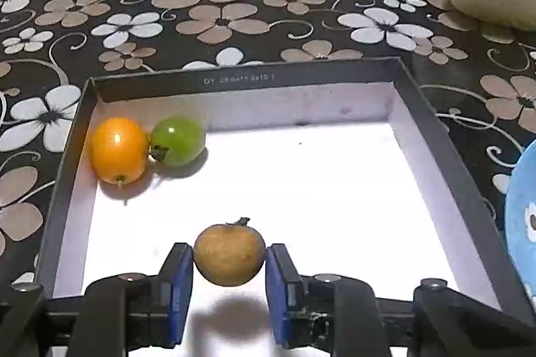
Comparing closeness to the camera, which of these claims is accurate: the green fruit at (178, 138) is nearer or the small brown fruit at (229, 251) is nearer?

The small brown fruit is nearer.

Starting a slow downward pan at the top of the picture, which would a viewer see before the other: the green fruit at (178, 138) or the small brown fruit at (229, 251)?

The green fruit.

If I tell someone to run a cable straight from the camera to one object, which needs more cable, the green fruit at (178, 138) or the small brown fruit at (229, 251)?

The green fruit.

From the camera's view, is the claim 'the orange fruit at (117, 141) is not left of the small brown fruit at (229, 251)' mistaken?

Yes.

If you pan a magnifier upward starting at the photo's bottom edge, which of the small brown fruit at (229, 251) or the orange fruit at (117, 141) does it pass over first?

The small brown fruit.

After img = np.flipud(img), which side of the small brown fruit at (229, 251) is the orange fruit at (117, 141) on, left or right?

Left.

